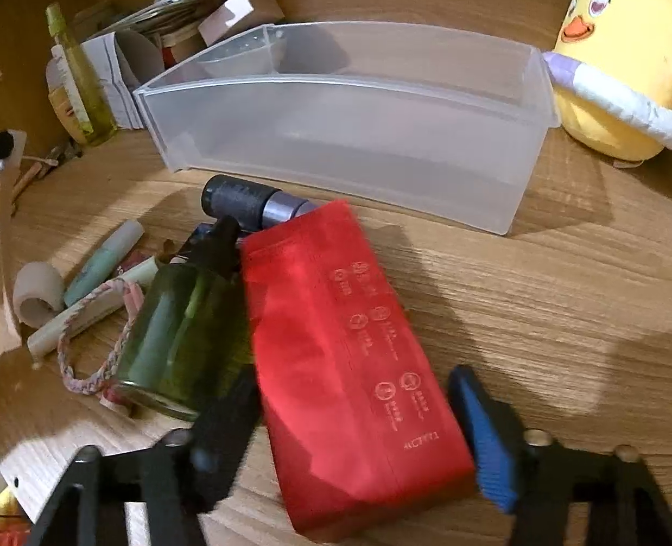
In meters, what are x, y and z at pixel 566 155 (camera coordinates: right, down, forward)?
(0.180, -0.096, 0.208)

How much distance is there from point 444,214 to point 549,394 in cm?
10.5

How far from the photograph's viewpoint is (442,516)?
0.289 feet

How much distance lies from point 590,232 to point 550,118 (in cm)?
9.6

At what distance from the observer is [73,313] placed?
141 millimetres

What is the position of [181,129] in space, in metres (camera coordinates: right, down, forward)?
(-0.109, -0.101, 0.203)

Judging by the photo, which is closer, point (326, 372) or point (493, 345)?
point (326, 372)

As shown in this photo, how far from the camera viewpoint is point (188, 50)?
0.30 m

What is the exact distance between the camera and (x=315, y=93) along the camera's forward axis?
14.2 cm

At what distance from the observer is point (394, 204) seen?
0.596ft

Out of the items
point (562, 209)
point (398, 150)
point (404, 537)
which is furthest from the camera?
point (562, 209)

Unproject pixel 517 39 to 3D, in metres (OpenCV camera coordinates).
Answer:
(0.186, -0.251, 0.252)

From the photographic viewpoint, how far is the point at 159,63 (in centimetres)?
29.0

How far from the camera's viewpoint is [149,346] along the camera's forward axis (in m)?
0.10

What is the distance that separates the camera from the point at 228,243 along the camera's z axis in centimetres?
14.3

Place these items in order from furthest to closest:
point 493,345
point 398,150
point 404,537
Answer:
point 398,150, point 493,345, point 404,537

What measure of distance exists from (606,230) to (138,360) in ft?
0.81

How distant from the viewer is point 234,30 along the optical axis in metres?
0.28

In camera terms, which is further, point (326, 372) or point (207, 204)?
point (207, 204)

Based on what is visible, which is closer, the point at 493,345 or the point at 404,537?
the point at 404,537

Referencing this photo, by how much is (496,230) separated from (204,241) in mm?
144

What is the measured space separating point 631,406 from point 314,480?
0.14m
